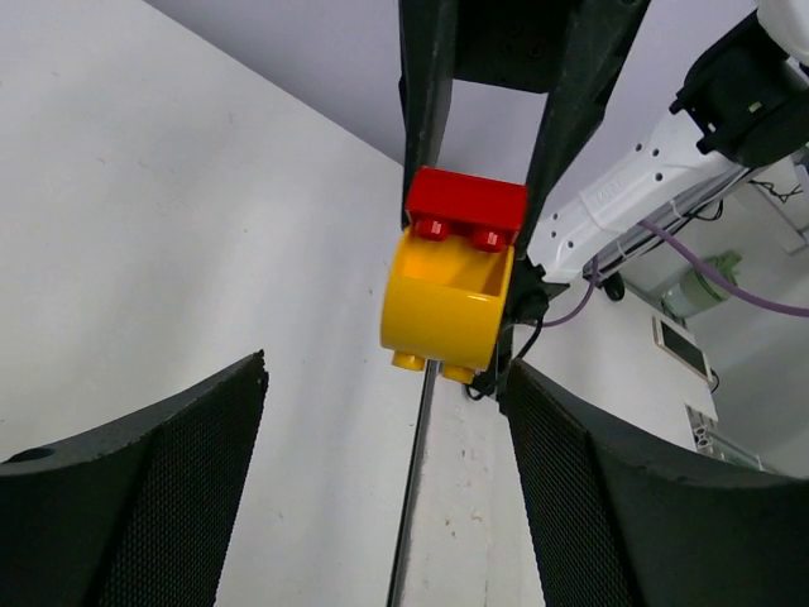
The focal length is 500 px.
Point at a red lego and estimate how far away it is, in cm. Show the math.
Position in the image: (448, 202)
Endpoints: (407, 199), (521, 221)
Size in the image = sqrt((521 - 407)**2 + (221 - 199)**2) = 116 px
Physical size ~ 3.2 cm
Distance = focal length * physical size / size in the image = 500 * 3.2 / 116 = 13.8 cm
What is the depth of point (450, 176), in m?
0.139
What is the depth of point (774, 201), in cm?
76.1
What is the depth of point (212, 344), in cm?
45.2
